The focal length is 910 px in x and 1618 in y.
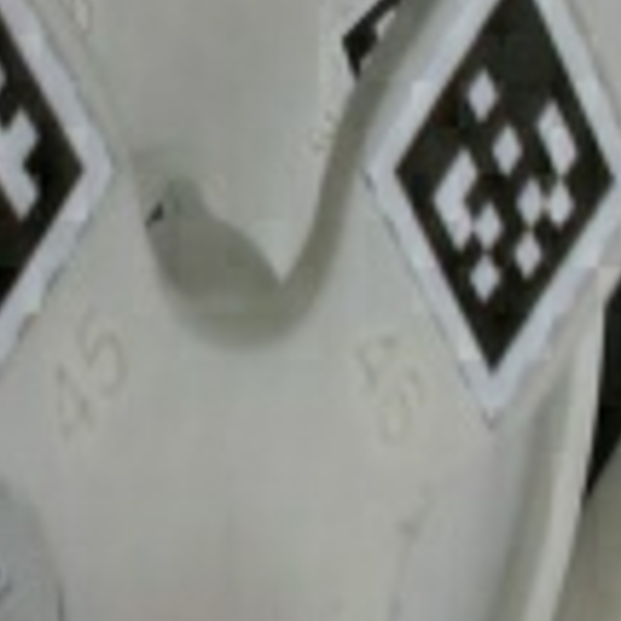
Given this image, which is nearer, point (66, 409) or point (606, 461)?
point (66, 409)

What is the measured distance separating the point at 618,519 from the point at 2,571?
0.489 feet

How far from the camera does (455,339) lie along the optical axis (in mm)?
113

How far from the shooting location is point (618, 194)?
0.117 m

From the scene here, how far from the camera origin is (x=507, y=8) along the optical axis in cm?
11.1

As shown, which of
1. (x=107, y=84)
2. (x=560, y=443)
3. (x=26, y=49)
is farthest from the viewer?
(x=560, y=443)

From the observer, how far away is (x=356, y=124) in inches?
4.46

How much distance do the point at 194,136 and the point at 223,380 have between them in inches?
4.20

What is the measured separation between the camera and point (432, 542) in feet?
0.765

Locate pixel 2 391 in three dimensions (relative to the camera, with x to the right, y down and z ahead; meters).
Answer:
(-0.035, 0.005, 0.101)

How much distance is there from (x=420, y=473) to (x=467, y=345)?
1.0 cm

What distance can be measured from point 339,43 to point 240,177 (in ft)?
0.094

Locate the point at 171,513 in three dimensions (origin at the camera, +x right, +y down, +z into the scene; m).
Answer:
(-0.016, 0.013, 0.107)

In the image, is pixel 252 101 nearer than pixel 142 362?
No

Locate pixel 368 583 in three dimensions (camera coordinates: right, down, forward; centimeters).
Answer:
(0.7, 1.9, 11.3)

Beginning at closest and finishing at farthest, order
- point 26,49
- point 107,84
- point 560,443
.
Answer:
point 26,49
point 107,84
point 560,443

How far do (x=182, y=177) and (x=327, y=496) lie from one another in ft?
0.351

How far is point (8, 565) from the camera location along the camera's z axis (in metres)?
0.209

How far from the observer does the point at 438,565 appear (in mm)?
234

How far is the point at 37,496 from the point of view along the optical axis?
0.339 feet

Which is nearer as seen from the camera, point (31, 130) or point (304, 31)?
point (31, 130)

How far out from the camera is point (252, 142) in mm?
212

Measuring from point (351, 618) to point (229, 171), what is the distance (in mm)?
108
